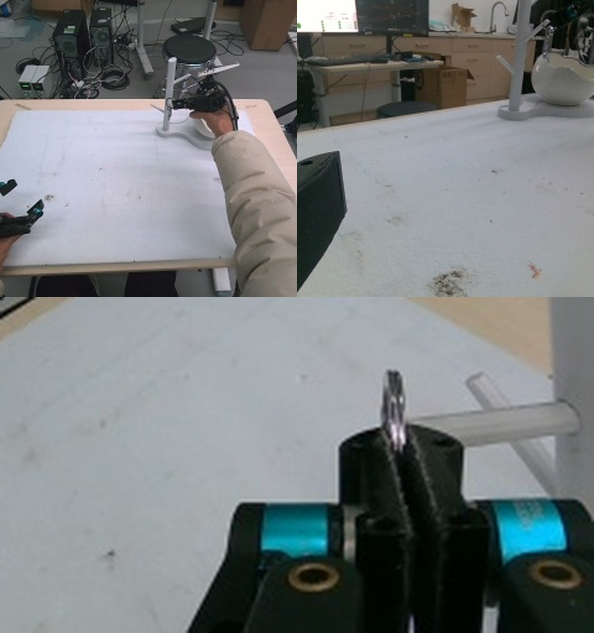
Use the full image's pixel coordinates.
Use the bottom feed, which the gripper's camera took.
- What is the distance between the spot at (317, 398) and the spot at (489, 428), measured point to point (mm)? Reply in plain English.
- Close to 264 mm.
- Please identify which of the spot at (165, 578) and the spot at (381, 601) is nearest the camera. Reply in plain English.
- Looks like the spot at (381, 601).
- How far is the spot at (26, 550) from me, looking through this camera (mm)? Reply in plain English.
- The depth is 368 mm.
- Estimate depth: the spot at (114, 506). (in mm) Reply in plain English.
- Approximately 367 mm.
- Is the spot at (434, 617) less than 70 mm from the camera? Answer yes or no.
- no
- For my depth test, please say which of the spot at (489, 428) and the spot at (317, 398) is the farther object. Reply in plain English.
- The spot at (317, 398), I'd say.
